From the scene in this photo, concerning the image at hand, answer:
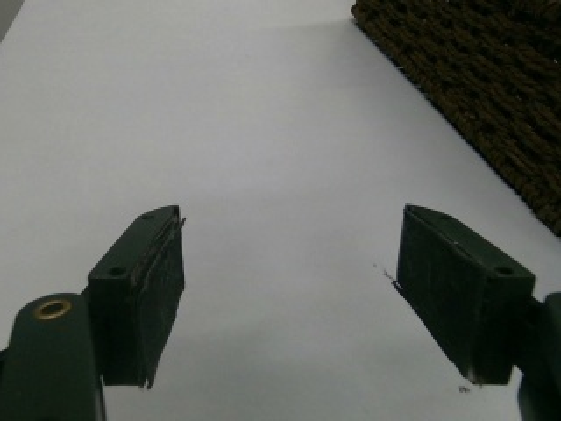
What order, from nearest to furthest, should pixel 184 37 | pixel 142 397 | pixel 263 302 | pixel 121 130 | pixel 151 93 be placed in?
pixel 142 397
pixel 263 302
pixel 121 130
pixel 151 93
pixel 184 37

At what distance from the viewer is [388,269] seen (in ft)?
0.540

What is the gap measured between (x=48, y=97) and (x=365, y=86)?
0.204 m

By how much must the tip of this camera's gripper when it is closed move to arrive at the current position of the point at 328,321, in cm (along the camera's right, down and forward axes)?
(1.7, 3.5, 3.2)

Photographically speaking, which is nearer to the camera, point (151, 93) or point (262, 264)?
point (262, 264)

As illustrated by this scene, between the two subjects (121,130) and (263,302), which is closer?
(263,302)

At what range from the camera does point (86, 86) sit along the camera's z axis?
0.772 feet

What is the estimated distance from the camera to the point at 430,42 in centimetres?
24.3

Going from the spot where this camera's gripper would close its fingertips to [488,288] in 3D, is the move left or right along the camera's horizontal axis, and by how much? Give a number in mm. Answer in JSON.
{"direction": "right", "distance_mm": 37}

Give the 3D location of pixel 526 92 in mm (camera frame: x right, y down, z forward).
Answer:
(117, -56, 189)

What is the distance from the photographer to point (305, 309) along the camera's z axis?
0.148 metres

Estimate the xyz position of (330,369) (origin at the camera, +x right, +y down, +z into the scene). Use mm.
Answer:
(17, 55, 134)

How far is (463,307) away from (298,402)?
0.071m

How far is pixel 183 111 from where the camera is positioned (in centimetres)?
22.6

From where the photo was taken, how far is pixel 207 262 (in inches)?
6.22

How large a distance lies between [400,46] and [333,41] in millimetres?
55

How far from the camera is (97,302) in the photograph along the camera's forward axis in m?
0.066

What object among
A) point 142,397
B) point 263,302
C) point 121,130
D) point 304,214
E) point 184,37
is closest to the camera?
point 142,397

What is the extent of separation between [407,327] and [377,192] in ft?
0.233

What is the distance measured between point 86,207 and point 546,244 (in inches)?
8.35

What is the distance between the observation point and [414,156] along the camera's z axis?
0.706ft

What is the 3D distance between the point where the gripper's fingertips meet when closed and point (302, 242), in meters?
0.056

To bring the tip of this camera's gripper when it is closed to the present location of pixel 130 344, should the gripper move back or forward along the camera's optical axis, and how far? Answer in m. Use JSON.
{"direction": "back", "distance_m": 0.047}

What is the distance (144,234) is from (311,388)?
8.3cm

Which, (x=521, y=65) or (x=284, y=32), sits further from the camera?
(x=284, y=32)

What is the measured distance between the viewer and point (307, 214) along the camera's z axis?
180 mm

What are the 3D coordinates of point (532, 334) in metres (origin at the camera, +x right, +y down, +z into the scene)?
(0.045, 0.022, 0.072)
